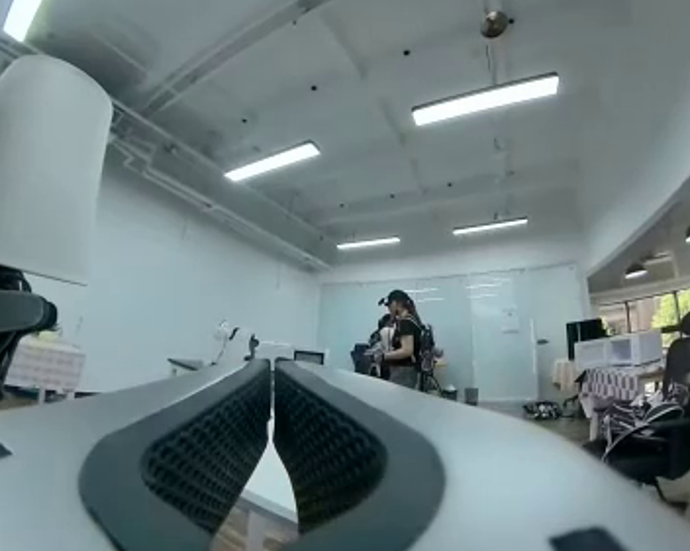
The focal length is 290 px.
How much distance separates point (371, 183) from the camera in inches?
196.11

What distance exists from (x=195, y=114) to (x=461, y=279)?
537.4 centimetres

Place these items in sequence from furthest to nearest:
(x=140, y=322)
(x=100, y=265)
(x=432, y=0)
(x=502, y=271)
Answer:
1. (x=502, y=271)
2. (x=140, y=322)
3. (x=100, y=265)
4. (x=432, y=0)

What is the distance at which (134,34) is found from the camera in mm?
1601

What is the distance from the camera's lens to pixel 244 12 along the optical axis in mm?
1657

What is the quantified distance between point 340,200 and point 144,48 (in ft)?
13.98

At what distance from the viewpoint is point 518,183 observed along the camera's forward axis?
4724 mm

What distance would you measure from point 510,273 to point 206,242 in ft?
17.60

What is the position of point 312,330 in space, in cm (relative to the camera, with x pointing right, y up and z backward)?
(-69.4, -123.0, -667.9)

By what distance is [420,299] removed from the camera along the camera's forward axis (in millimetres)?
6005

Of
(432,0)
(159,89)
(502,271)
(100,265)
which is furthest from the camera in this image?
(502,271)

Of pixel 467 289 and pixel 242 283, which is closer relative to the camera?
pixel 242 283

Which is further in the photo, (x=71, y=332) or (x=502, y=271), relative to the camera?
(x=502, y=271)

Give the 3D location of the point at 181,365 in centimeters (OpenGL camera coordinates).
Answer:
(-127.1, -78.2, -216.7)

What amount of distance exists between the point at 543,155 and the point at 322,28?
3.88 m

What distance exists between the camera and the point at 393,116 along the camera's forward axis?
3.32 meters

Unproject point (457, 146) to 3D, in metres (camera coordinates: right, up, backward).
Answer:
(1.660, 1.743, -3.925)

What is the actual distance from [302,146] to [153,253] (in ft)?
7.94

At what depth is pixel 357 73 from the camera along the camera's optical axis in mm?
2534

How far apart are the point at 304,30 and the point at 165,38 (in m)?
1.29

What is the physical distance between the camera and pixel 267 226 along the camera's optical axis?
17.095ft

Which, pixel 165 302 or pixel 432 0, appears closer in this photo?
pixel 432 0

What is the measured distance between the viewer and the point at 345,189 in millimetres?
5172
